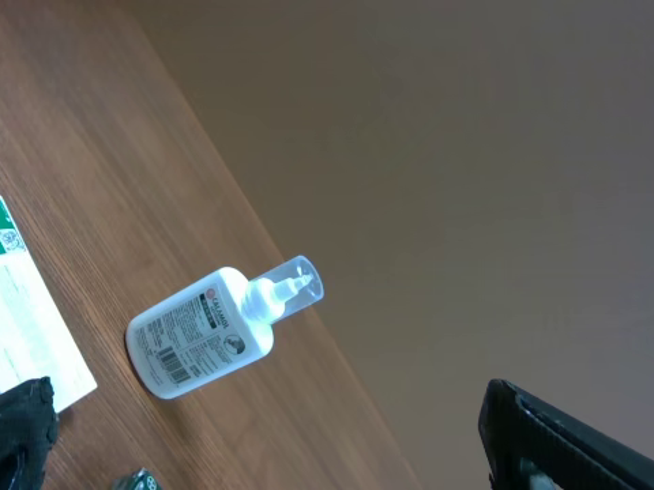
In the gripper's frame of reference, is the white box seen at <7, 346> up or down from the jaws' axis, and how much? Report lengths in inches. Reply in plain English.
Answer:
For the arm to point straight at the white box seen at <7, 346>, its up/down shift in the end effector's frame is 2.4 in down.
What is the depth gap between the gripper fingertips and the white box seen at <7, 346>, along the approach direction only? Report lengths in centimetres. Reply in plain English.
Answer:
The approach-axis offset between the TCP and the white box seen at <7, 346> is 9.5 cm.
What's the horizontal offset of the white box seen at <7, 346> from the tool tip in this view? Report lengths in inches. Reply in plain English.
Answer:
Seen from the wrist camera, the white box seen at <7, 346> is offset from the fingertips by 4.9 in left.
